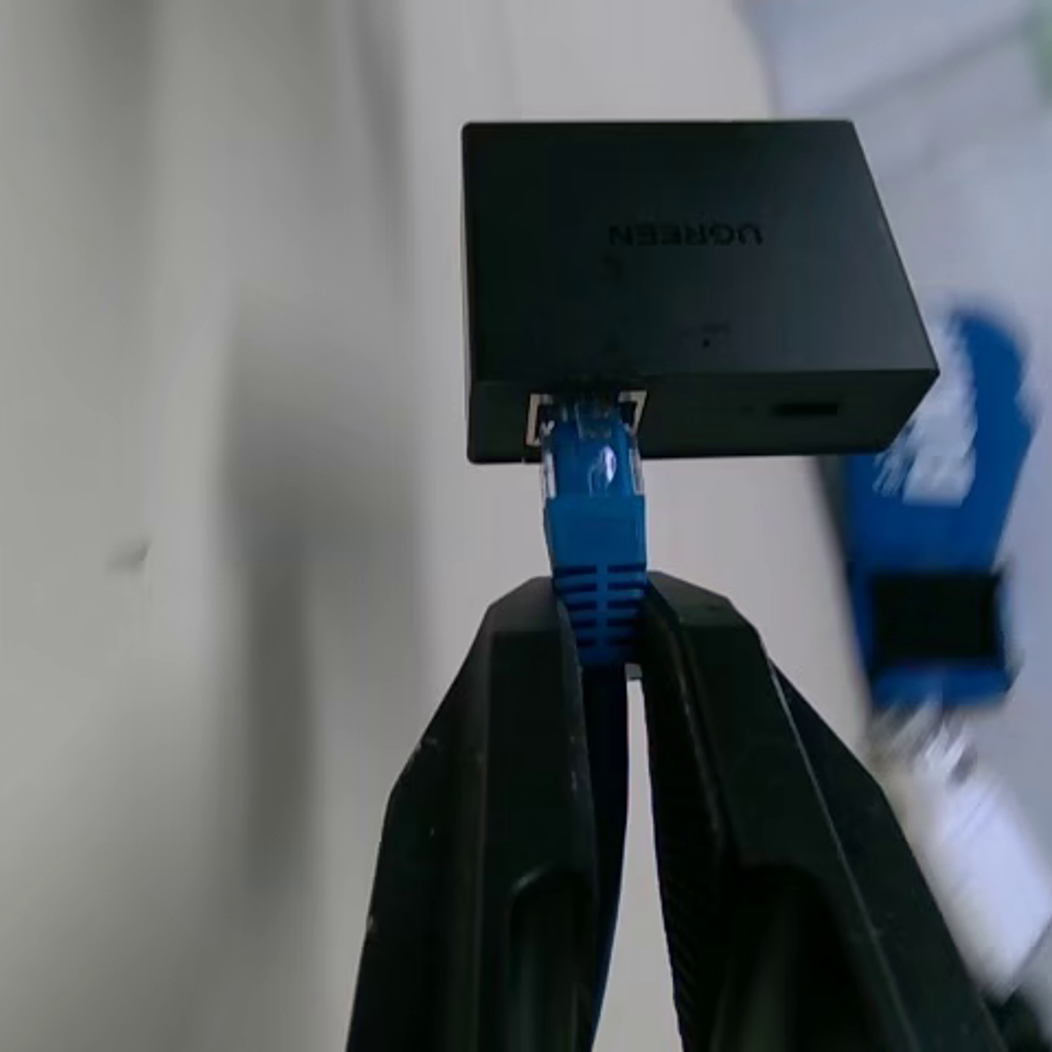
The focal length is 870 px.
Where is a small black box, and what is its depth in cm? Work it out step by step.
Location: (709, 272)
Edge pixels: (467, 293), (908, 286)
Size in pixels = sqrt((908 - 467)**2 + (293 - 286)**2) = 441 px
Real size ~ 5.4 cm
Distance from the camera = focal length * real size / size in pixels = 870 * 5.4 / 441 = 10.7 cm
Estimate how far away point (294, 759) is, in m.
0.152
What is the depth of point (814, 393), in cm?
10.2
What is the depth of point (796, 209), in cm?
11.0
